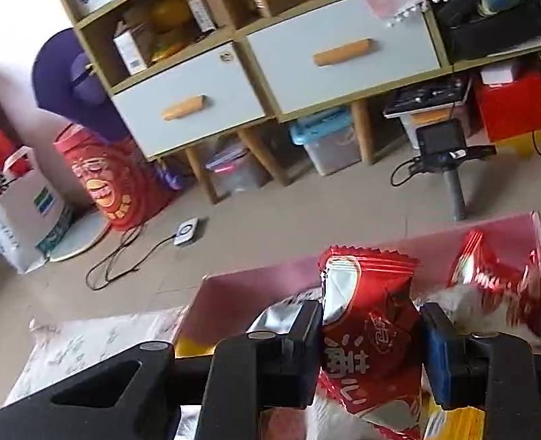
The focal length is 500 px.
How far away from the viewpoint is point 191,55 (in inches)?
41.57

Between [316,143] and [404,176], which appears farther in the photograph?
[316,143]

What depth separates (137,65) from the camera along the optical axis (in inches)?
44.79

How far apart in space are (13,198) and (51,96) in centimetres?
48.6

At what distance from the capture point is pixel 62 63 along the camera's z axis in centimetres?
122.4

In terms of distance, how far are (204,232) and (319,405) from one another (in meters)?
1.043

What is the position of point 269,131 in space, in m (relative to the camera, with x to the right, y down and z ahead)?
(-0.004, -0.213, 1.207)

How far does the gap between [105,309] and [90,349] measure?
78.5 cm

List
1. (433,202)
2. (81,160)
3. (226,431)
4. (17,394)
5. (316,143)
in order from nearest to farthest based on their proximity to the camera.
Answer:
(226,431), (17,394), (433,202), (316,143), (81,160)

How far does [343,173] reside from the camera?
1.175m

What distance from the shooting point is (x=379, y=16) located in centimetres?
88.4

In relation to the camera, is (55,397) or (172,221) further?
(172,221)

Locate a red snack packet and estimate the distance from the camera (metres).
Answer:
(372, 344), 0.119 metres

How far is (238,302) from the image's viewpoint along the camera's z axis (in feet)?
1.255

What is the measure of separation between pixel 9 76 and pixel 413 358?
185.8cm

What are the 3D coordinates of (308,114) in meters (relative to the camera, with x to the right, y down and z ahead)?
(0.080, -0.229, 1.069)

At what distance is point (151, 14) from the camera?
1.162 metres

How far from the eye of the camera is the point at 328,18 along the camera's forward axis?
0.921 m
